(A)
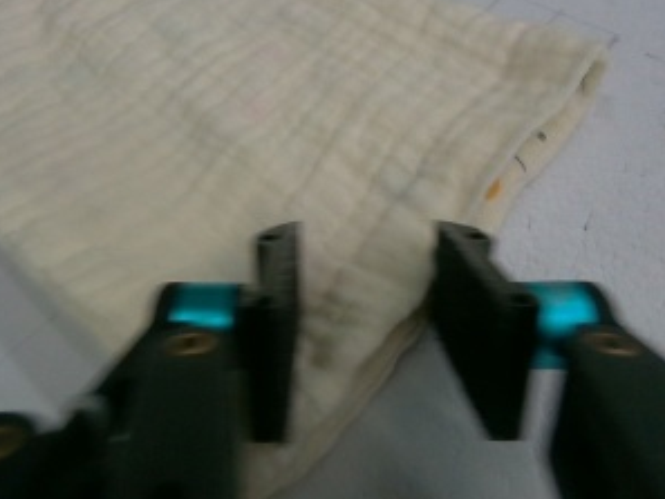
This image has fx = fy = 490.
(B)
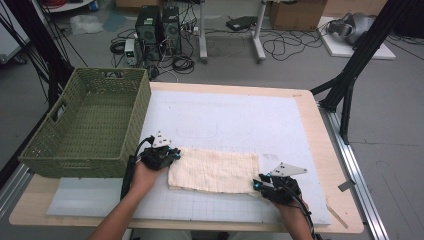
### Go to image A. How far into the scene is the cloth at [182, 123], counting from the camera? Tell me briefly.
Somewhere near 13.3cm.

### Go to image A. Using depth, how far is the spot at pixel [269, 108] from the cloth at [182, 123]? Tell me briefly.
It comes to 2.6cm.

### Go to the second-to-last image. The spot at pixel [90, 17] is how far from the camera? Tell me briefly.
16.6cm.

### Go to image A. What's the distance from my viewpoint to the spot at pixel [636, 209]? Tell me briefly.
Its depth is about 12.2cm.

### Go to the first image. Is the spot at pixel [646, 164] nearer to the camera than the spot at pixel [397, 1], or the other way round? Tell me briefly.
The closer one is the spot at pixel [646, 164].

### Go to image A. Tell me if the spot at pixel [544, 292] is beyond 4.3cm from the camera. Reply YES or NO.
YES

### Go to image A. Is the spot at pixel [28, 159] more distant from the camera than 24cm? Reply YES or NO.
NO

